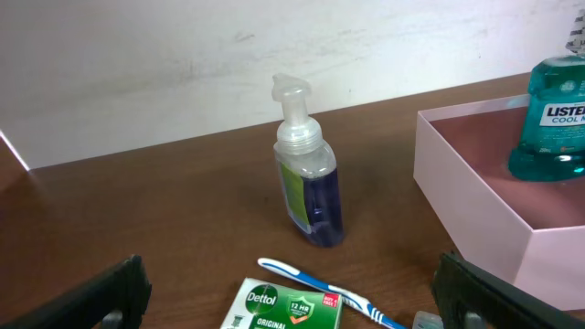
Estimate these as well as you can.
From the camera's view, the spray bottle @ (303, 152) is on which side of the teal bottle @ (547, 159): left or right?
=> Left
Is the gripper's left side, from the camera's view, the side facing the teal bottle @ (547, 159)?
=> No
